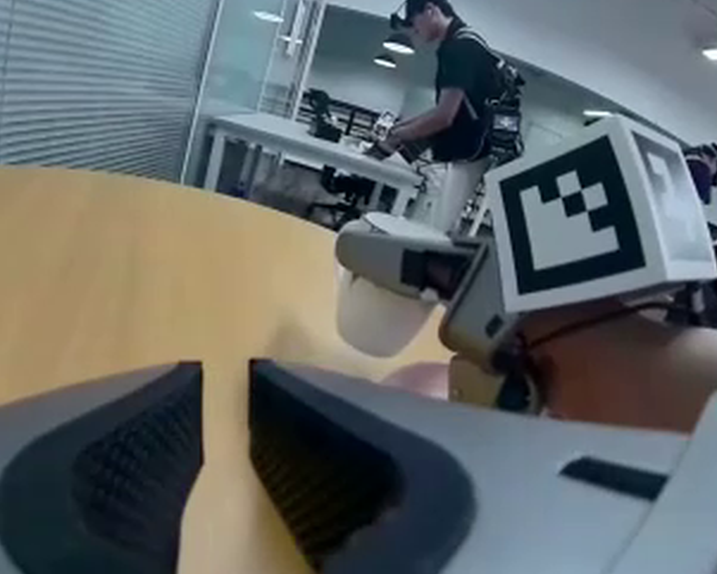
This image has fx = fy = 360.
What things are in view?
Gripper jaws, a cup, a marker cube, tables, a person, window blinds, ceiling lamps

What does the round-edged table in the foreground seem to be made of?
It seems to be made of light wood or a wood-look laminate.

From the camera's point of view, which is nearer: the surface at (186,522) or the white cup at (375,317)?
the surface at (186,522)

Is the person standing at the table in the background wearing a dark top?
Yes, a dark top.

